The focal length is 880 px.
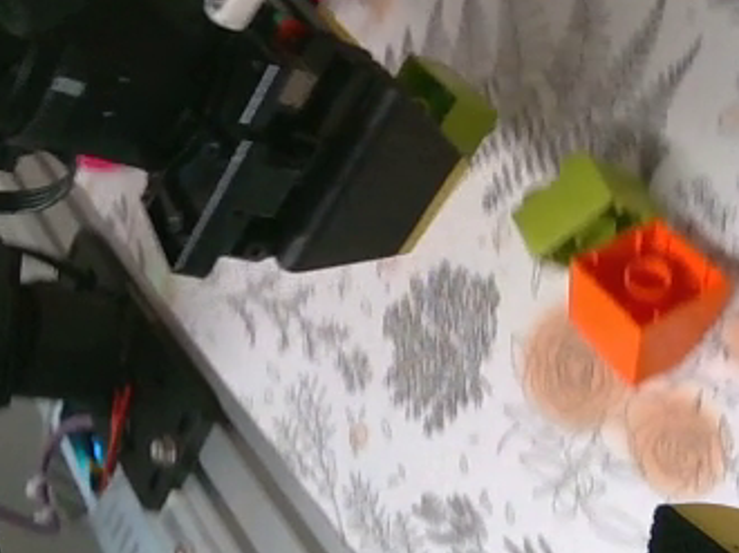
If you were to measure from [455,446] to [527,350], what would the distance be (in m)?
0.045

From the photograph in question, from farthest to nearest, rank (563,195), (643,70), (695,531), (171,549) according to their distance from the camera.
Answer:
(171,549)
(643,70)
(563,195)
(695,531)

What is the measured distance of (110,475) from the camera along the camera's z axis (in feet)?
1.558

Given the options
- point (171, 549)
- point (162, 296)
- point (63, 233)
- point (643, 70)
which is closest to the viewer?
point (643, 70)

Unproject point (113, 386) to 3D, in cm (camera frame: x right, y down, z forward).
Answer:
(-13.8, 5.9, 46.7)

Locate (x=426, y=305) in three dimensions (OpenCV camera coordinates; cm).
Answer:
(2.2, 1.1, 34.2)

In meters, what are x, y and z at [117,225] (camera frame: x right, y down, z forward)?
(-0.158, -0.032, 0.537)

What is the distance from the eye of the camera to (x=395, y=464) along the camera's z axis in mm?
339

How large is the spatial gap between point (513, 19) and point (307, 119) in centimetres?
15.3

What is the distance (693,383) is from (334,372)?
6.09 inches

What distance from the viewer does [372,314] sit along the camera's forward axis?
363 millimetres

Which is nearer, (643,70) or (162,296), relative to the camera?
(643,70)

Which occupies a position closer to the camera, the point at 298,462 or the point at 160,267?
the point at 298,462

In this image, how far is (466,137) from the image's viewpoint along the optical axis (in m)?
0.272

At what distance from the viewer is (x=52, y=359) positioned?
17.30 inches

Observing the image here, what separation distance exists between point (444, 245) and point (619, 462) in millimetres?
106

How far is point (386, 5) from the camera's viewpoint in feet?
1.280

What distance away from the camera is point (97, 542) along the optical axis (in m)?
0.482

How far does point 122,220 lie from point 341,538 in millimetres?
270

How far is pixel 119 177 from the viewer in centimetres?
54.6

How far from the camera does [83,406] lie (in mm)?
472

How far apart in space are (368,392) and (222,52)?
18.3 cm

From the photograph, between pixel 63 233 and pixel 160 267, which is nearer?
pixel 160 267
